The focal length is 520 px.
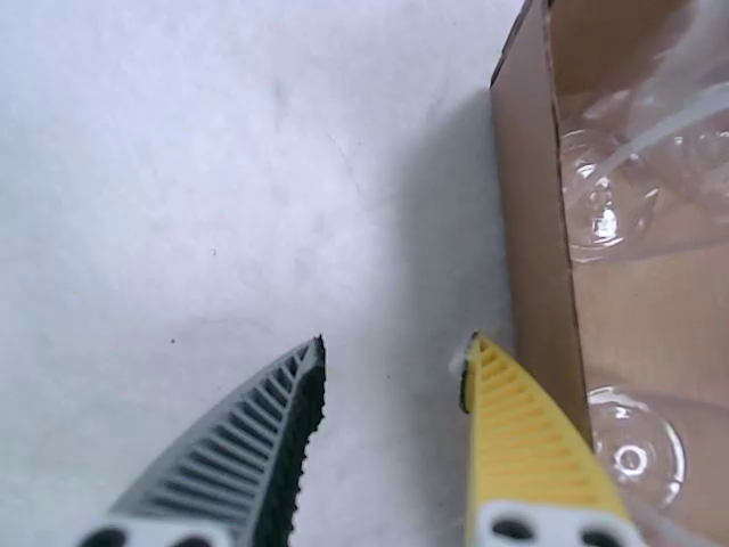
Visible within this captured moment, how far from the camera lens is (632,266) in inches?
6.08

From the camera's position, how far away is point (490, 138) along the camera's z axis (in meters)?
0.161

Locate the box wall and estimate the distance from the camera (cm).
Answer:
[529,229], 13.2 cm

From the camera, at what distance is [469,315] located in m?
0.159

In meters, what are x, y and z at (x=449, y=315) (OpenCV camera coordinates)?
(0.029, 0.014, 0.159)

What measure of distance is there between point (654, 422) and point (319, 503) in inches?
3.97

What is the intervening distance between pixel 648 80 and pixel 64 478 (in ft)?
0.692

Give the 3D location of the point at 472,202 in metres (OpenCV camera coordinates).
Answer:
(0.037, -0.020, 0.160)

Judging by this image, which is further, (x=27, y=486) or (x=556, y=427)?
(x=27, y=486)

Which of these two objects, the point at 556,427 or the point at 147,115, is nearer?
the point at 556,427

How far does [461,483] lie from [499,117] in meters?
0.109

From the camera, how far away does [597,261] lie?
0.154 metres

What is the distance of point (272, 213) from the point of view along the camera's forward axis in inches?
6.27

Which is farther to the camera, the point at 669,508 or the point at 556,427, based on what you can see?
the point at 669,508

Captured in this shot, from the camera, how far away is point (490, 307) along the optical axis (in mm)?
159

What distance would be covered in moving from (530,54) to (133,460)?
156 millimetres

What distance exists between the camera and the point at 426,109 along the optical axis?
16.1cm

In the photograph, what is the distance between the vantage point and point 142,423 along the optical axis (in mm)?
156
